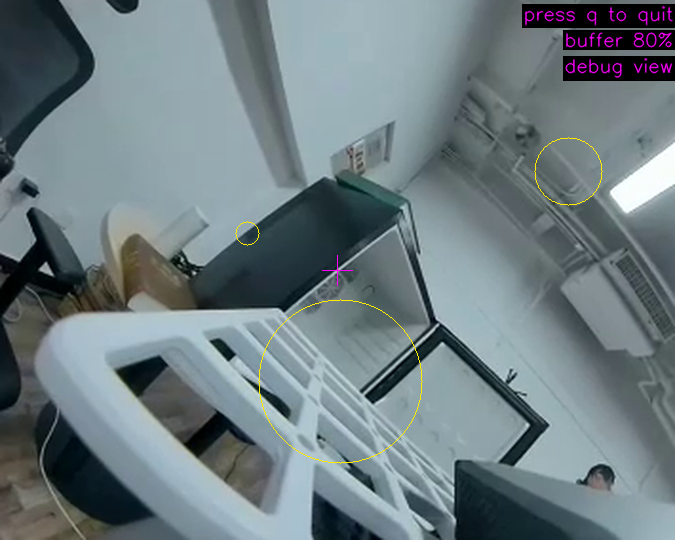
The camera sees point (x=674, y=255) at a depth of 3.9 feet.
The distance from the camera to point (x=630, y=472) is 4.7 feet.
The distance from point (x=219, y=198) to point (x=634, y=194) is 7.7 feet.
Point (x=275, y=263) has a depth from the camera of 2.0 feet.
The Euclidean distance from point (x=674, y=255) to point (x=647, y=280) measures 0.9 feet.
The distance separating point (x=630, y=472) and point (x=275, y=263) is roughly 12.1 feet.
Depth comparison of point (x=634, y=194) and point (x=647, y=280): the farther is point (x=647, y=280).
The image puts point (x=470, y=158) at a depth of 8.4 feet.
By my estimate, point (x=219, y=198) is 5.1 feet from the camera.
